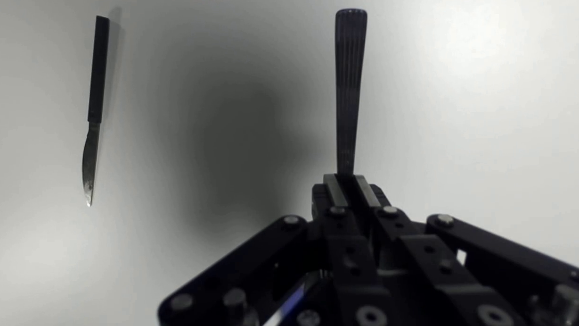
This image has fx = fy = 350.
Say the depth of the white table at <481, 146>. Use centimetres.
31.9 centimetres
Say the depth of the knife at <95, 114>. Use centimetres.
37.4 centimetres
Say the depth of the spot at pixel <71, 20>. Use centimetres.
35.1 centimetres
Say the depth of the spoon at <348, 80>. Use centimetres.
16.4 centimetres
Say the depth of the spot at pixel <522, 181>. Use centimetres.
32.2 centimetres
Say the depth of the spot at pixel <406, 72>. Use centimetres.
31.2 centimetres
